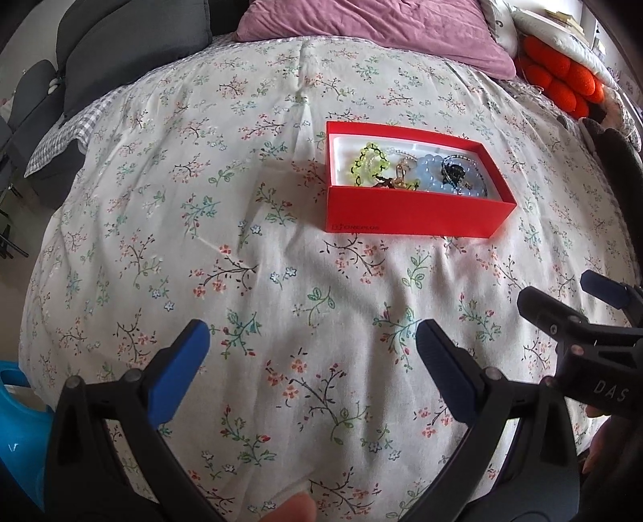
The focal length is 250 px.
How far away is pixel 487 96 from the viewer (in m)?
0.314

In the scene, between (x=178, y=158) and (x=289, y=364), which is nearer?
(x=289, y=364)

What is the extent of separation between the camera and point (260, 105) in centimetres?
31.3

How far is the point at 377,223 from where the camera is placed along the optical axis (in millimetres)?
202

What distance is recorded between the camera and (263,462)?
0.125 m

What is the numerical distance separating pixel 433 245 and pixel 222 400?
219mm

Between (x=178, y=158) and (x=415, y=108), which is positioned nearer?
(x=178, y=158)

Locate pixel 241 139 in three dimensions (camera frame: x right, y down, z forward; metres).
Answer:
(-0.086, -0.141, 0.278)

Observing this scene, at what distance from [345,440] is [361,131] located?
26.6 centimetres

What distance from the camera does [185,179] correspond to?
24.8cm

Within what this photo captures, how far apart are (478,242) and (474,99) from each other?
32.4 cm

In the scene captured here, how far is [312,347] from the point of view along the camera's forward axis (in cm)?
17.0

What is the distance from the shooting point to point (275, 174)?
9.52 inches

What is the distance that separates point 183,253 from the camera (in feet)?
0.673

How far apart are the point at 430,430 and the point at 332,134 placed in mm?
273

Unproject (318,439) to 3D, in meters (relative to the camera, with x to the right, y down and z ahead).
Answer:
(0.006, 0.130, 0.136)

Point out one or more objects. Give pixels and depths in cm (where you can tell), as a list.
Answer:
- orange bumpy cushion (563, 80)
- red open box (414, 212): 18.7 cm
- yellow-green bead bracelet (368, 162)
- purple pillow (373, 24)
- pale blue bead bracelet (432, 172)

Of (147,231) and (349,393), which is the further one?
(147,231)
